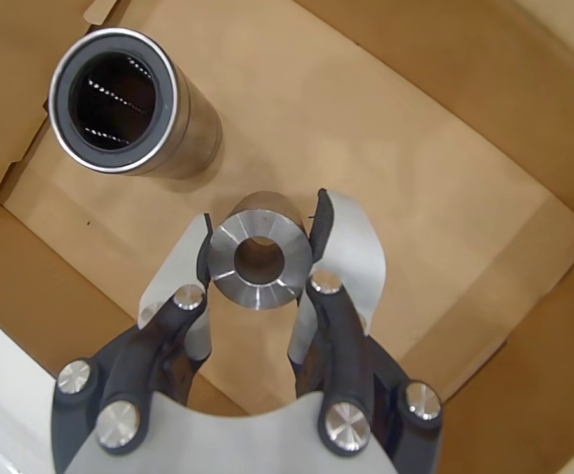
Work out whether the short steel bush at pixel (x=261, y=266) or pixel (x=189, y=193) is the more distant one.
pixel (x=189, y=193)

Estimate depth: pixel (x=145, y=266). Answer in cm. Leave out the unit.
17.5

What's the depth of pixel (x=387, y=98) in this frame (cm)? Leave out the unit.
15.4

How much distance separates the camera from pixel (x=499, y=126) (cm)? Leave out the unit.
14.1

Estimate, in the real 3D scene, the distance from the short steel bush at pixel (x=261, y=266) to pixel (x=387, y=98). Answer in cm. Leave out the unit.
10.8

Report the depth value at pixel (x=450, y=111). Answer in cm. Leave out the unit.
15.3

